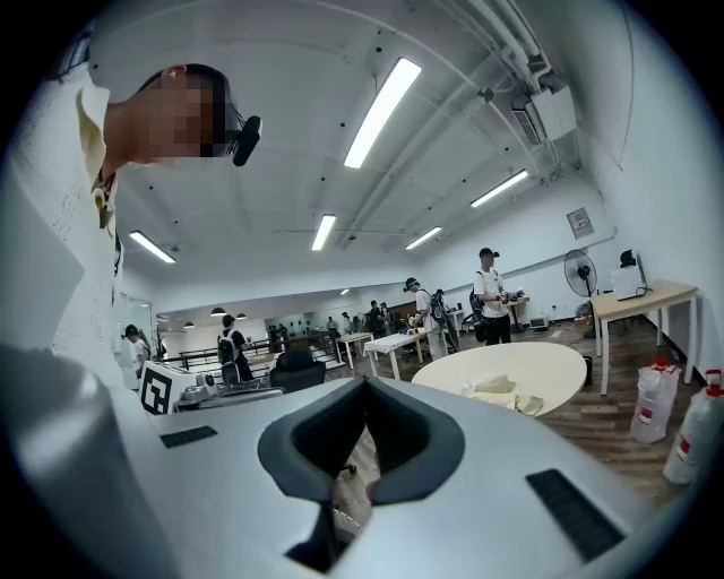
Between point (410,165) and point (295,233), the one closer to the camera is point (410,165).
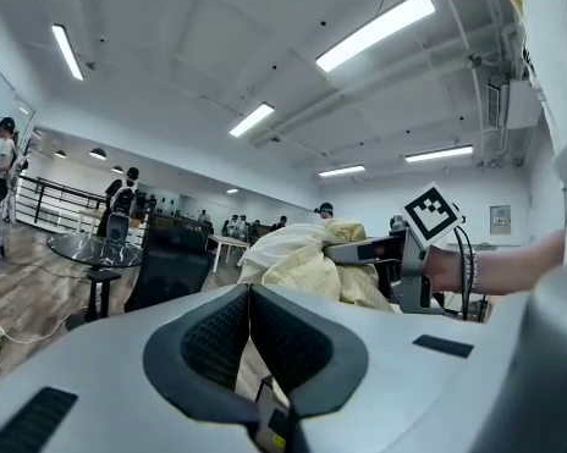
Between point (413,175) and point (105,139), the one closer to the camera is point (105,139).
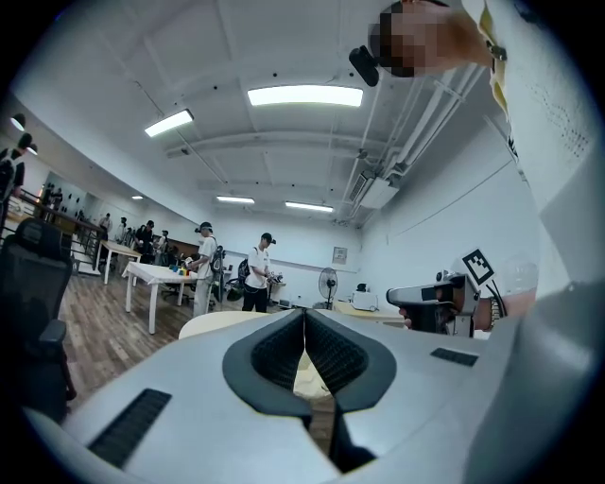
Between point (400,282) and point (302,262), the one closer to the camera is point (400,282).
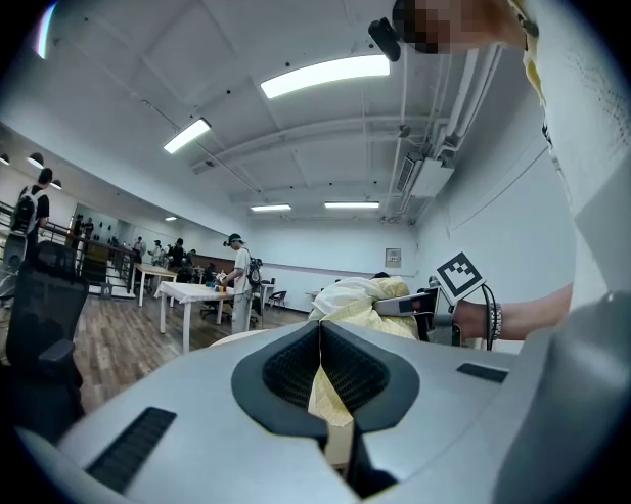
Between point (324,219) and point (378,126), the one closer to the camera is point (378,126).
